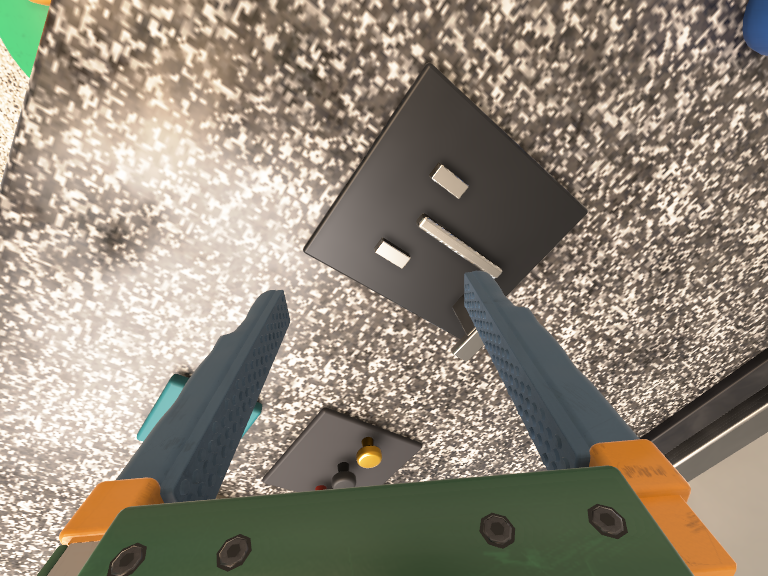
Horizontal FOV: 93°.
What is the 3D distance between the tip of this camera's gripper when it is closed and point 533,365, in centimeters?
8.3

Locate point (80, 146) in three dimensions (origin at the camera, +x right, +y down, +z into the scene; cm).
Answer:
(-19.7, -9.2, 23.8)

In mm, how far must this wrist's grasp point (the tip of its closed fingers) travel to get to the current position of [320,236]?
132

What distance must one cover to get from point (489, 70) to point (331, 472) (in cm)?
43.5

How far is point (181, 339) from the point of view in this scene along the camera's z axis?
32.3 centimetres

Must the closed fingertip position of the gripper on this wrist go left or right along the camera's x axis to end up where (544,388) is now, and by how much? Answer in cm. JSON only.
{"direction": "right", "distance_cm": 4.4}

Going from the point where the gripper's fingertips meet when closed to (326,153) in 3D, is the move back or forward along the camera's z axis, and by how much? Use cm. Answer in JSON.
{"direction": "forward", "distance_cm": 9.2}

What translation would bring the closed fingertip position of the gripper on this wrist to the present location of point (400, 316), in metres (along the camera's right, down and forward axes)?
(0.019, 0.022, 0.175)

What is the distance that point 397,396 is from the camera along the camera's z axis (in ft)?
1.307

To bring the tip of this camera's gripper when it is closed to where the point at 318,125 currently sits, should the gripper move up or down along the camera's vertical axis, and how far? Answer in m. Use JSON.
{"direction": "up", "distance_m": 0.115}

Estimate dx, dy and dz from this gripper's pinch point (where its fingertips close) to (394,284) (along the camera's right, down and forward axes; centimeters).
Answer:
(1.3, -0.7, 14.7)

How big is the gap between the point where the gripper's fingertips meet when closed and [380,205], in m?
0.128

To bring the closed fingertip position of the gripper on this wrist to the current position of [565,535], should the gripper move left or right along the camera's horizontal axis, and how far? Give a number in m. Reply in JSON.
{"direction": "right", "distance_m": 0.028}

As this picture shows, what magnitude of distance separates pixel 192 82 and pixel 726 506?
6.147ft

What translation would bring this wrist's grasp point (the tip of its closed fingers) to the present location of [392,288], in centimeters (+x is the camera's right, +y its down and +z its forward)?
(1.1, -0.4, 14.9)

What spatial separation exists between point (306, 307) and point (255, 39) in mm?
197

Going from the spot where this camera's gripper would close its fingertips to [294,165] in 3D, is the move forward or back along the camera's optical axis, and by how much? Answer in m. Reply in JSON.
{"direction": "forward", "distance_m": 0.094}

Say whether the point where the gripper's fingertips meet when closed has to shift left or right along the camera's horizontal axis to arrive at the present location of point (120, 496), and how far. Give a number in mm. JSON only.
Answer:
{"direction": "left", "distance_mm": 46}

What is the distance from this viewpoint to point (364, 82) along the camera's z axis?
9.50 inches

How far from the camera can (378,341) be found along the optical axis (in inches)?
13.99
